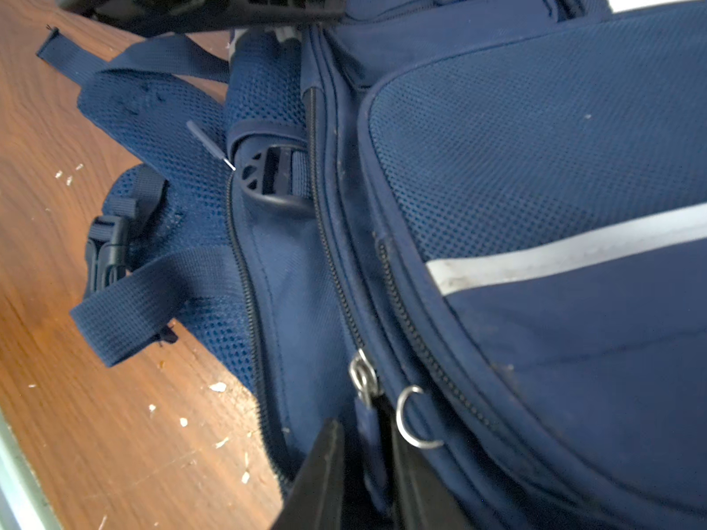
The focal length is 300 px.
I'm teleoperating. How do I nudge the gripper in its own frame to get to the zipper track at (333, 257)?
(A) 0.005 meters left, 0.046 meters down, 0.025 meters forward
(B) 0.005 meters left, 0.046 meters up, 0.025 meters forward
(B) 0.005 meters left, 0.046 meters up, 0.025 meters forward
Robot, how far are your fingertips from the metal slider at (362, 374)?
0.021 meters.
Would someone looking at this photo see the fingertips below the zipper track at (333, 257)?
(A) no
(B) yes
(B) yes
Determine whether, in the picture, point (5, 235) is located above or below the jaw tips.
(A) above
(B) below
(A) above
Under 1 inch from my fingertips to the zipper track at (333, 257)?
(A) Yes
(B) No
(B) No
